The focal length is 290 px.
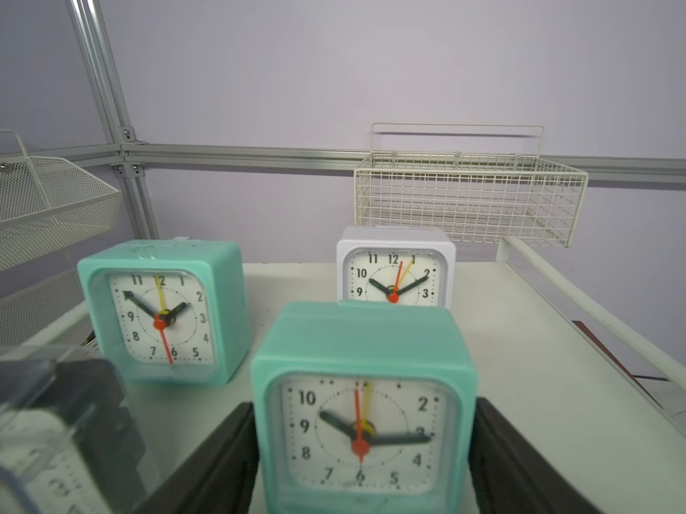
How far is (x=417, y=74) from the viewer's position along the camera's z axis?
0.43 metres

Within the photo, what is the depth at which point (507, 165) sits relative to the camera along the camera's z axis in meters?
0.44

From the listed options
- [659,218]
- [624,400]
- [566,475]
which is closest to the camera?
[566,475]

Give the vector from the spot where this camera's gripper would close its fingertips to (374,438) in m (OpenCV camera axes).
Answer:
(0.002, -0.004, -0.019)

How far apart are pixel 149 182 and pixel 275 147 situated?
29.8 centimetres

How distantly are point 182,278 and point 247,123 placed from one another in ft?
1.51

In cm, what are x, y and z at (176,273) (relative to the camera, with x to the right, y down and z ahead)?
(-7.2, 0.7, 13.2)

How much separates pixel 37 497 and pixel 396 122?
47.7 cm

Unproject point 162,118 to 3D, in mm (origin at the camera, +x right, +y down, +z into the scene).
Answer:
(-335, -243, 556)

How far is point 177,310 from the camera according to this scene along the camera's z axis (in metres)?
0.14

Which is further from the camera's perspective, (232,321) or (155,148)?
(155,148)

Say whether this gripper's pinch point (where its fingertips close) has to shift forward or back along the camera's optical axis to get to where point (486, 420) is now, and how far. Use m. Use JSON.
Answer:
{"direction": "back", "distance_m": 0.018}

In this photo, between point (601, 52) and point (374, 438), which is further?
point (601, 52)

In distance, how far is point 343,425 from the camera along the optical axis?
0.249 ft

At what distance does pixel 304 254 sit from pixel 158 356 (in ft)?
1.51

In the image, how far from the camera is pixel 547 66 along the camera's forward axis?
387mm

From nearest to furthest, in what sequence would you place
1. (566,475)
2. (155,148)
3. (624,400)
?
(566,475) < (624,400) < (155,148)

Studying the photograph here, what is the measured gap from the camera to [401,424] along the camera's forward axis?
0.246 feet

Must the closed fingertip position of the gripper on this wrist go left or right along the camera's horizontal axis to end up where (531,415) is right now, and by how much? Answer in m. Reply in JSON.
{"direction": "right", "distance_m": 0.078}

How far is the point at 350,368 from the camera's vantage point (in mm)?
70

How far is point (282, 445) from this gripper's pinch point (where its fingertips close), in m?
0.03

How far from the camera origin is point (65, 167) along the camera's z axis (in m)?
0.43

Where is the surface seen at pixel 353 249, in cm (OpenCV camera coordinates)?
(0.5, -0.3, 14.2)

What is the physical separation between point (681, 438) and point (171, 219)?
29.62 inches

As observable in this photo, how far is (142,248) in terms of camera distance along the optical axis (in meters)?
0.14

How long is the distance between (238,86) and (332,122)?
172mm

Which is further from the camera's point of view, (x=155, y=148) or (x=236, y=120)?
(x=155, y=148)
